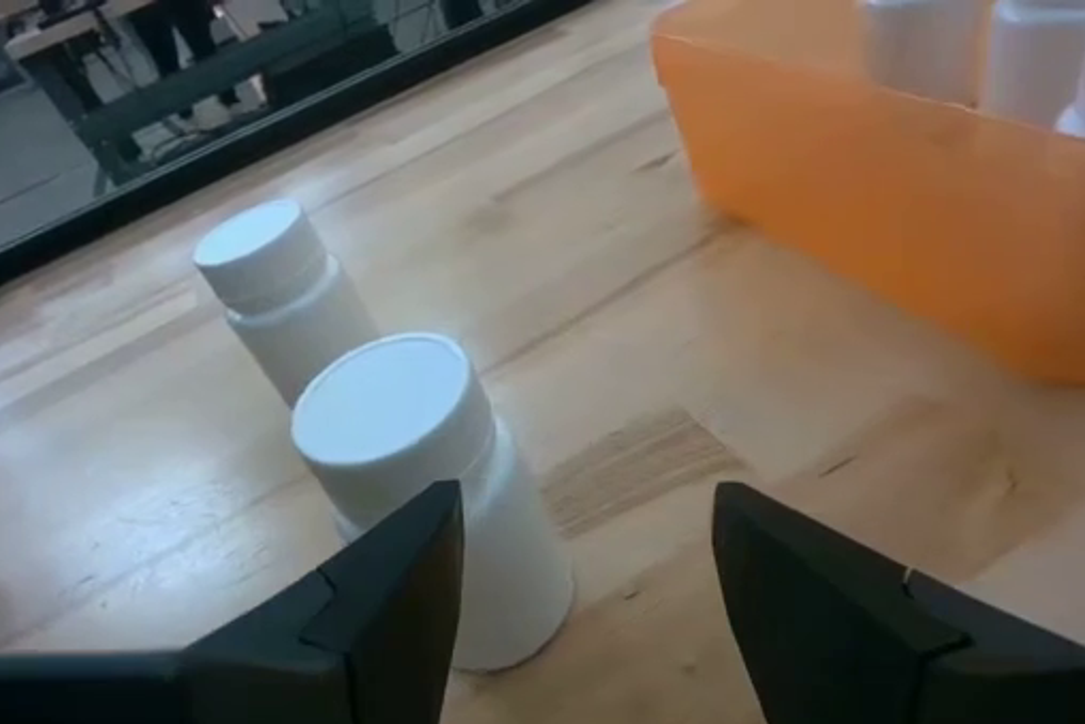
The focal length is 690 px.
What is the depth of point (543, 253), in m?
0.29
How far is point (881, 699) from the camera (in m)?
0.06
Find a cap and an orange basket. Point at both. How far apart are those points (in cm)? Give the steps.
Cap: pixel (396, 428), depth ~ 12.3 cm
Orange basket: pixel (1017, 227), depth ~ 15.2 cm
Offset in the image plane ~ 13.9 cm
Depth offset = 15.2 - 12.3 = 2.9 cm
Total distance = sqrt(offset in the image plane**2 + depth offset**2) = sqrt(13.9**2 + 2.9**2) = 14.2 cm
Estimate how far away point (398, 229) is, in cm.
34.6
